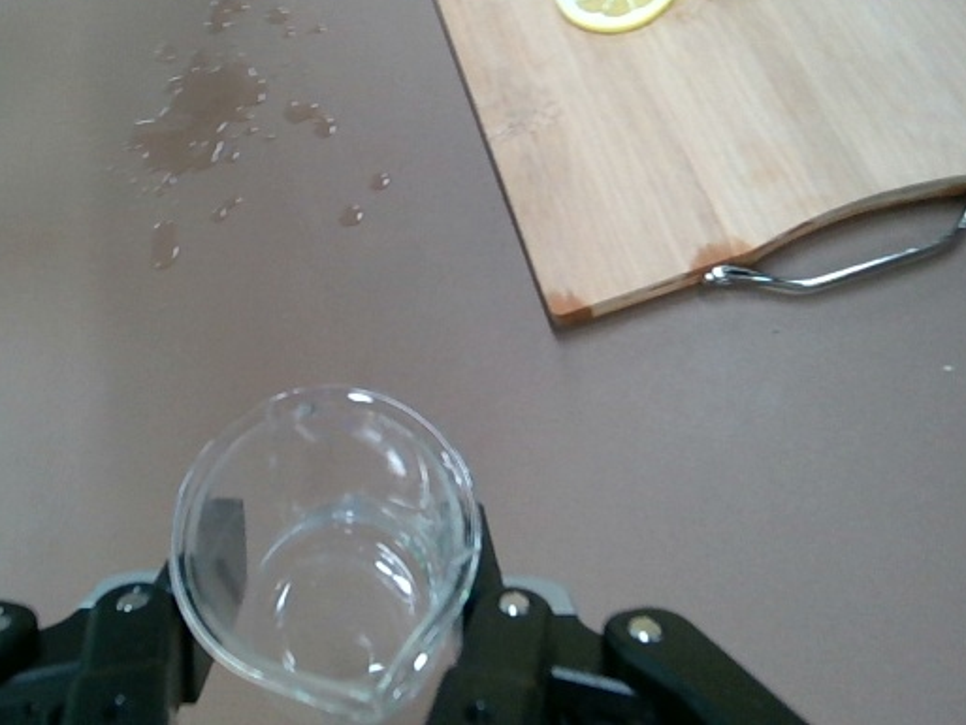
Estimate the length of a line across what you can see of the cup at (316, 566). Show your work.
True size ~ 7.5 cm
Opposite edges: (264, 688), (388, 398)
Size in pixels = sqrt((388 - 264)**2 + (688 - 398)**2) = 315 px
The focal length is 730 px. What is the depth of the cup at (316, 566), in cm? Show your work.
Depth = focal length * true size / size in pixels = 730 * 7.5 / 315 = 17.4 cm
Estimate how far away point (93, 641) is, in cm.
10.7
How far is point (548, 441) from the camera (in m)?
0.29
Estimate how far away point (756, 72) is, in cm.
30.0
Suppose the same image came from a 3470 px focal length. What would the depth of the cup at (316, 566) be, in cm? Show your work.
Depth = focal length * true size / size in pixels = 3470 * 7.5 / 315 = 82.6 cm
